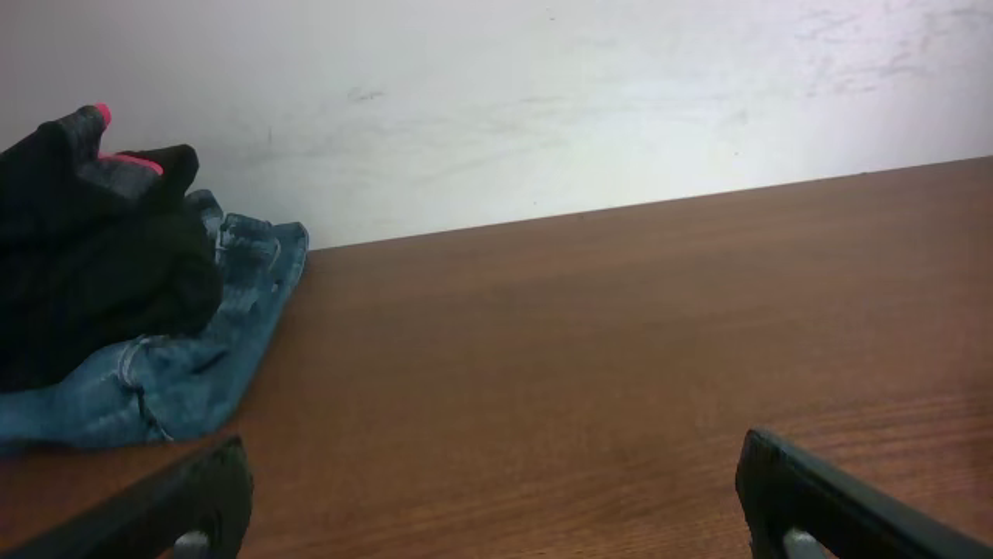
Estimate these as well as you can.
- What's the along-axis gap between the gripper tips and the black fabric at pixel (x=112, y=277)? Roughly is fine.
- 24 cm
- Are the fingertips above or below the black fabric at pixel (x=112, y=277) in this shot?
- below
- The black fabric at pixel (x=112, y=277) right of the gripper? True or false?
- false
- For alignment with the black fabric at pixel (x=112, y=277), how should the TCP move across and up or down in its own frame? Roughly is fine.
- 27 cm to the left, 8 cm down
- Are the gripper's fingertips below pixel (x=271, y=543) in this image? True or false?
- false
